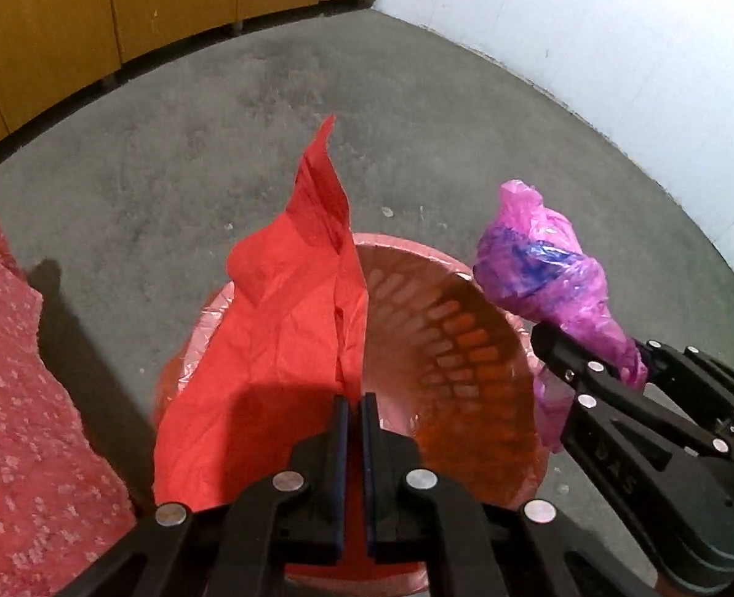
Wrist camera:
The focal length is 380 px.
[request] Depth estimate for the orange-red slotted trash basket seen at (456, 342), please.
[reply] 35 cm
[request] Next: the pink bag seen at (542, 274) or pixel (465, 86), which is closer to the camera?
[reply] the pink bag seen at (542, 274)
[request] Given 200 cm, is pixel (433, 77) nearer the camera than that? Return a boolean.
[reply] true
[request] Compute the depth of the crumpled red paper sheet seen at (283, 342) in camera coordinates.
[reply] 14 cm
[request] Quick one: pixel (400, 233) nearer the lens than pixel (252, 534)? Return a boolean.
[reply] false
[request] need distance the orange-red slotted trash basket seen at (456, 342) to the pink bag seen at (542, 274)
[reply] 20 cm
